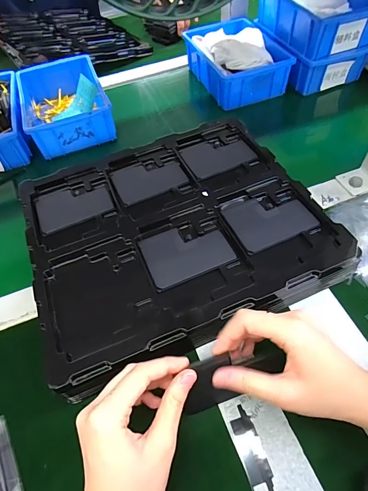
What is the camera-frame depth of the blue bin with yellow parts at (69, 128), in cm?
55.3
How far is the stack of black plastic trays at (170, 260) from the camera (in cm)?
38.1
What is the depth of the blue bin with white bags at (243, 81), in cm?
60.0
